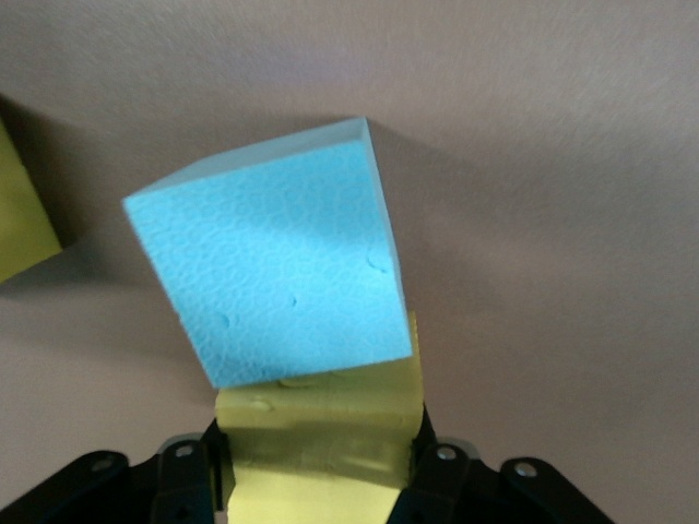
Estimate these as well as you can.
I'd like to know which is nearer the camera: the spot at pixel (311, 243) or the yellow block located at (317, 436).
the spot at pixel (311, 243)
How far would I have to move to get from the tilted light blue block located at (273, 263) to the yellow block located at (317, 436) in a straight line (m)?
0.056m
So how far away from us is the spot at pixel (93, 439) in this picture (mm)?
220mm
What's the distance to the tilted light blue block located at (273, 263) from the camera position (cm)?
10.6cm
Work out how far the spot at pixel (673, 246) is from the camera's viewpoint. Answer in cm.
16.2cm
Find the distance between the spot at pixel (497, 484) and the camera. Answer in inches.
4.3in
